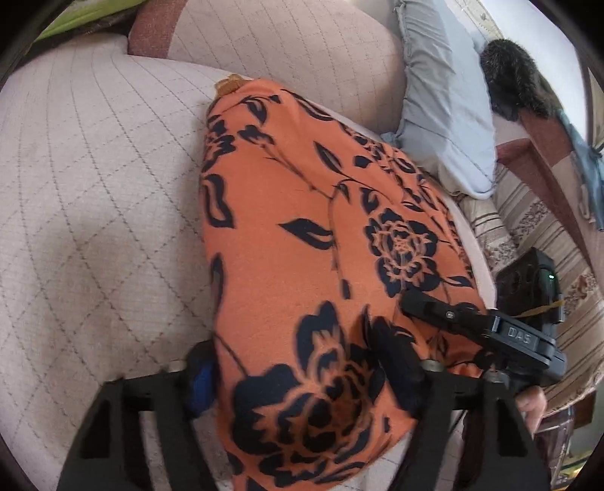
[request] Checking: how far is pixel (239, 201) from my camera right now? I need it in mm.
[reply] It's 97 mm away.
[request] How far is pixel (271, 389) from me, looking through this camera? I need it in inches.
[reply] Looks like 2.8 in.
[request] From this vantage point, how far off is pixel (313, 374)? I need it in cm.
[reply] 8.1 cm or so.
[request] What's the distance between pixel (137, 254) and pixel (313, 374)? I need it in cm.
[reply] My estimate is 11.0 cm.
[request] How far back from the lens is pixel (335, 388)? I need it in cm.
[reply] That's 8.4 cm.
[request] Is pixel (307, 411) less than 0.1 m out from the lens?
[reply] Yes
